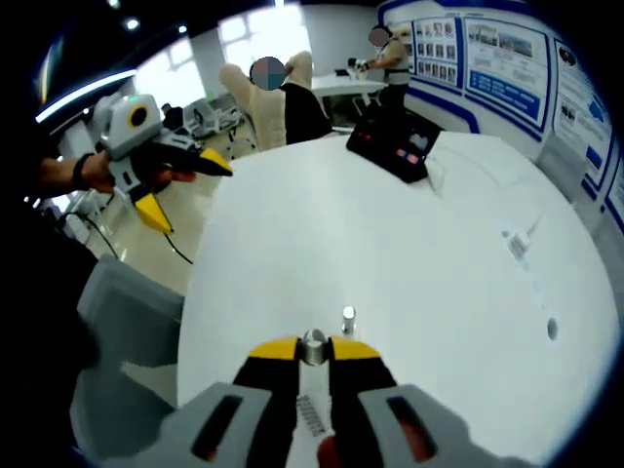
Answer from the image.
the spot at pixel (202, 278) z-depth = 30.4 centimetres.
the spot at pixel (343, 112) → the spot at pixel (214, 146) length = 228.7 centimetres.
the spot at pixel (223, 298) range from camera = 27.5 centimetres.
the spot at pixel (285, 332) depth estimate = 23.4 centimetres.
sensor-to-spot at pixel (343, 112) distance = 192.5 centimetres.
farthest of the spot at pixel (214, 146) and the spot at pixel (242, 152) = The spot at pixel (214, 146).
